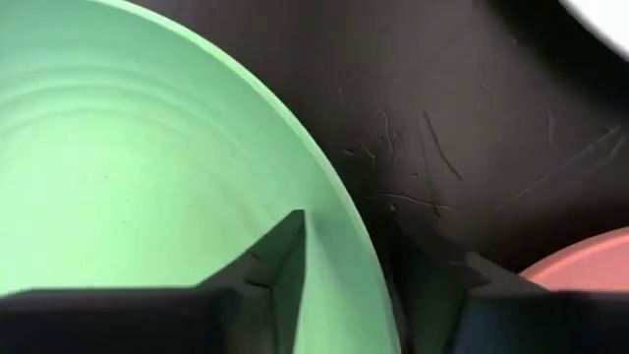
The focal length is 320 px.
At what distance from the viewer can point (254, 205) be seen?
12.0 cm

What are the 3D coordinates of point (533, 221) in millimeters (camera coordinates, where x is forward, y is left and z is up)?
(113, -79, -16)

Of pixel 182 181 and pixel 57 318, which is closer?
pixel 57 318

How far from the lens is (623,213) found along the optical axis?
0.108 meters

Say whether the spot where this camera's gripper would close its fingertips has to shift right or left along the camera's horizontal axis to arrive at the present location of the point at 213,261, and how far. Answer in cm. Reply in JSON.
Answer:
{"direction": "left", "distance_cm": 5.1}

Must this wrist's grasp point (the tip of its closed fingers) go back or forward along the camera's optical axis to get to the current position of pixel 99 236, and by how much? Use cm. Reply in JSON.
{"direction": "forward", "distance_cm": 2.6}

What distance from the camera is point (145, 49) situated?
114mm

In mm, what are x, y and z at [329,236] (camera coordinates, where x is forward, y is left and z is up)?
(107, -5, -19)

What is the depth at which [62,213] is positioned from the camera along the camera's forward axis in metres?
0.138

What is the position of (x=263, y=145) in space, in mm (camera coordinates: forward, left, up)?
(114, 18, 12)

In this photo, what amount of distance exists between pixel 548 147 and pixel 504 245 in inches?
1.48

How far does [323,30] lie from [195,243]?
0.320ft

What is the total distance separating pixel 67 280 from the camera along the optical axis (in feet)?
0.461

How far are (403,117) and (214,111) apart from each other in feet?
0.229

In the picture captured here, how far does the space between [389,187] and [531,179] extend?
5.0 centimetres

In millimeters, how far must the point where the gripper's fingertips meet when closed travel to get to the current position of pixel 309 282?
23

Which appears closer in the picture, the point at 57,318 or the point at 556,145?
the point at 57,318

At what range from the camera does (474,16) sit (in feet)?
0.373

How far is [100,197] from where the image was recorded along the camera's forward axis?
13.4 cm

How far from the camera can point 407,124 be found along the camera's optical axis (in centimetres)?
11.9

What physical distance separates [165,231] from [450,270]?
10.9 centimetres

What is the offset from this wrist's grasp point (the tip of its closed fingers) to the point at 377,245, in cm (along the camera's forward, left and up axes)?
(1.3, -1.4, -0.7)

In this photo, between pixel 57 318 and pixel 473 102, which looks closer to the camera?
pixel 57 318

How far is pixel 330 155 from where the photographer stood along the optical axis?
124mm

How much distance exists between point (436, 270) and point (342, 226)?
3.7 centimetres
